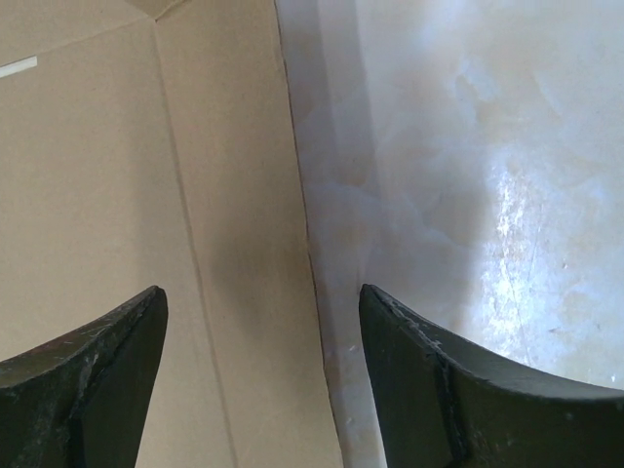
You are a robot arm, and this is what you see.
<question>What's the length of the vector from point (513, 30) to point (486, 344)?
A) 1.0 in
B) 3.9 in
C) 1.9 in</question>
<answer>B)</answer>
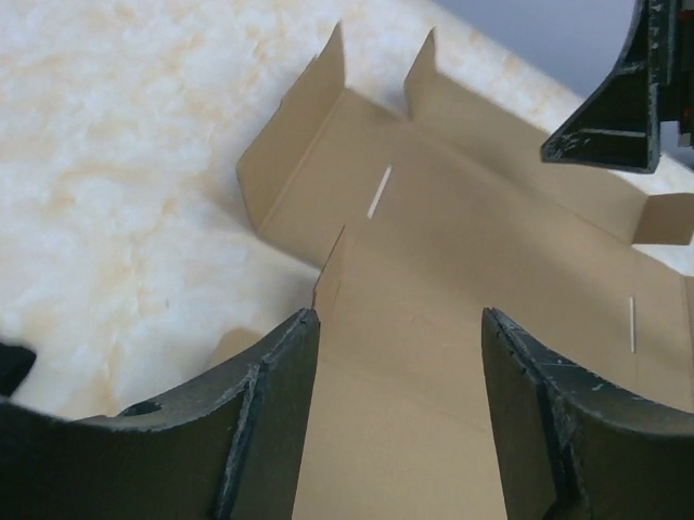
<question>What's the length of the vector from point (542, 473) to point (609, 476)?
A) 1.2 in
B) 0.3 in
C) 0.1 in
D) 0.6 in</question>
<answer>A)</answer>
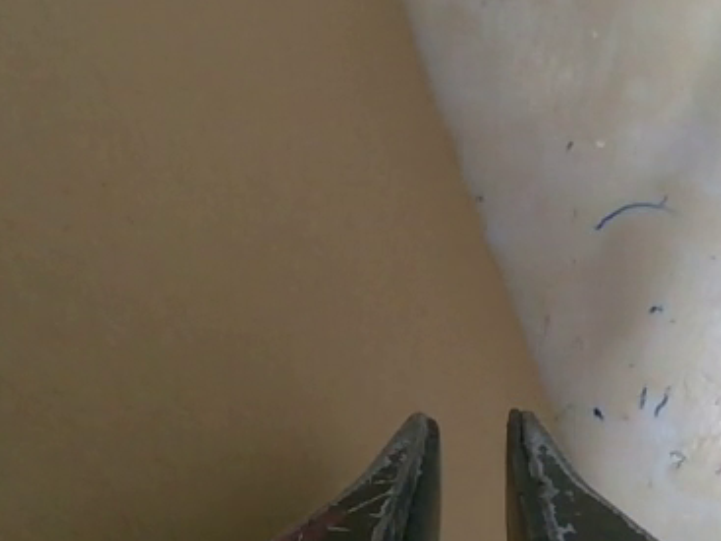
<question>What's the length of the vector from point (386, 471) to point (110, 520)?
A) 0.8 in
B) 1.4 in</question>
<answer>B)</answer>
